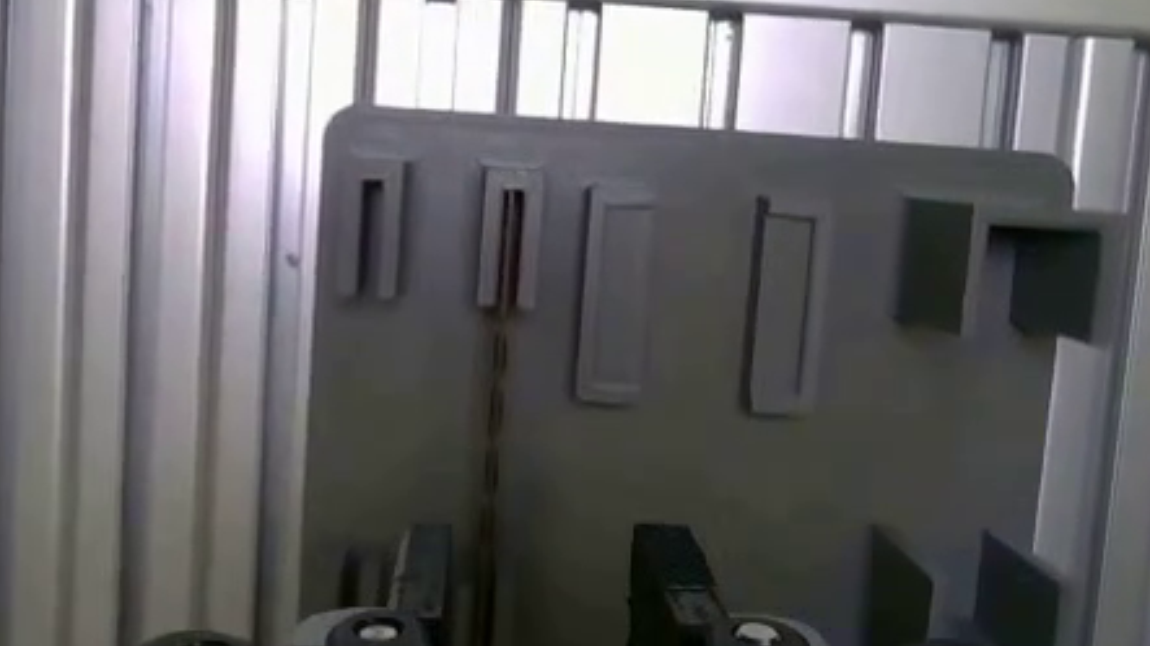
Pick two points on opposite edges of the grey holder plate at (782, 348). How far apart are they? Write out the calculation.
Actual size ~ 20.4 cm
Opposite edges: (308, 457), (1034, 503)
Size in pixels = sqrt((1034 - 308)**2 + (503 - 457)**2) = 727 px
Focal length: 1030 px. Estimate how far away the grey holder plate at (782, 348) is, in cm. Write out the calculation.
Depth = focal length * actual size / size in pixels = 1030 * 20.4 / 727 = 28.9 cm
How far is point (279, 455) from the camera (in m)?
0.29
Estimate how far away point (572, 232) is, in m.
0.28
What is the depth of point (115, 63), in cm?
28.5
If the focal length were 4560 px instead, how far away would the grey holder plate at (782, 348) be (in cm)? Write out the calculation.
Depth = focal length * actual size / size in pixels = 4560 * 20.4 / 727 = 128.0 cm
